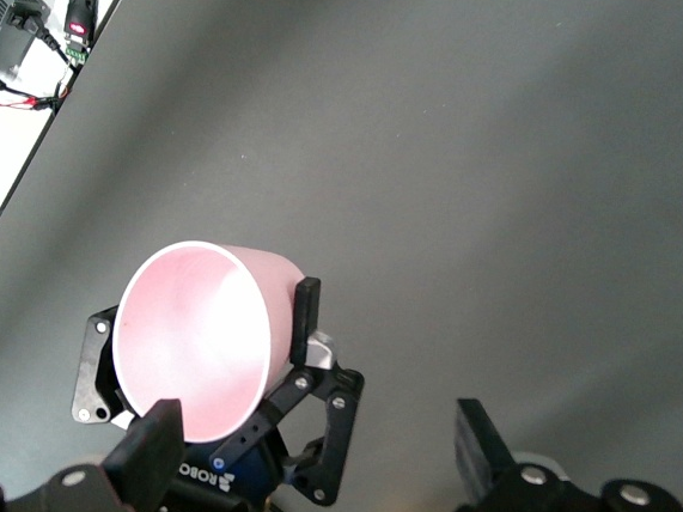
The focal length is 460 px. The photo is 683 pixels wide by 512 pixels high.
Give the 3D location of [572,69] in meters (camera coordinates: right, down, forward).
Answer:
(0.251, -0.202, 0.497)

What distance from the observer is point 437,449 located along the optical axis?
728 mm

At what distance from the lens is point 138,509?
12.0 cm

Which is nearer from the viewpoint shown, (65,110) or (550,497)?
(550,497)

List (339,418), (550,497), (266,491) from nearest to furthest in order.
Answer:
(550,497)
(339,418)
(266,491)

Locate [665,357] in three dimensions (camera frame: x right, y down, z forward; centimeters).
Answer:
(41.9, 13.1, 59.4)

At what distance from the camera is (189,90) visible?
0.600 meters

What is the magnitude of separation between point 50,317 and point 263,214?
469mm

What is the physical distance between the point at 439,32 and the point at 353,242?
0.275 m

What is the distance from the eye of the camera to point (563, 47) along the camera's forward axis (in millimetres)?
491

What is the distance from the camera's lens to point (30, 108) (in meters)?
0.665

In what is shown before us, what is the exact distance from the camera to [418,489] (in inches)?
30.24

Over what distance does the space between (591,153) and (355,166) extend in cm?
27.5

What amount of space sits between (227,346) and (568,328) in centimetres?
51.6

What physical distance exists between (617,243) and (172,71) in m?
0.598

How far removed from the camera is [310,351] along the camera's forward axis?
0.212 metres

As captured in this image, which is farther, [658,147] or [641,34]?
[658,147]

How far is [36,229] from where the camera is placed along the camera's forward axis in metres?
0.745

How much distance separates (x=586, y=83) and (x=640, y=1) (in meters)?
0.086

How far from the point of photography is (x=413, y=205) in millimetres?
592

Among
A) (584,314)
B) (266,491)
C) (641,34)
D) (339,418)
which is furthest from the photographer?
(584,314)

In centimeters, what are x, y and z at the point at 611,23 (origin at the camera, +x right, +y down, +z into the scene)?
(28.1, -24.2, 47.4)
